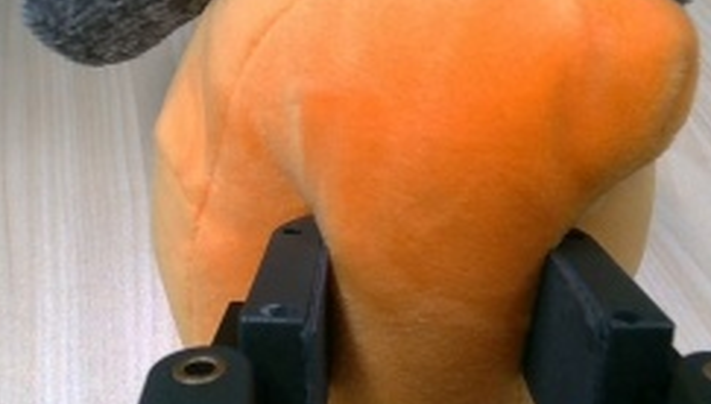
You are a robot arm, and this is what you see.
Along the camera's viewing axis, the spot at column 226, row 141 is 9.2 cm out.
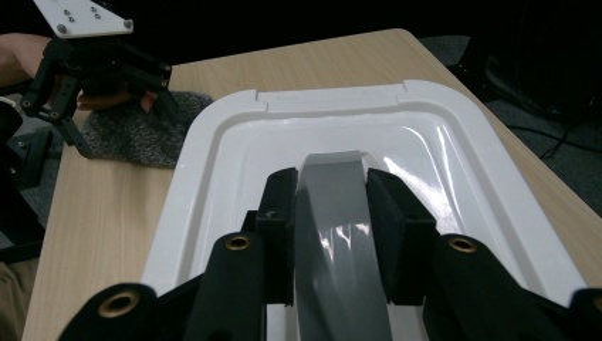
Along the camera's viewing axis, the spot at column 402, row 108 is 18.8 cm out.
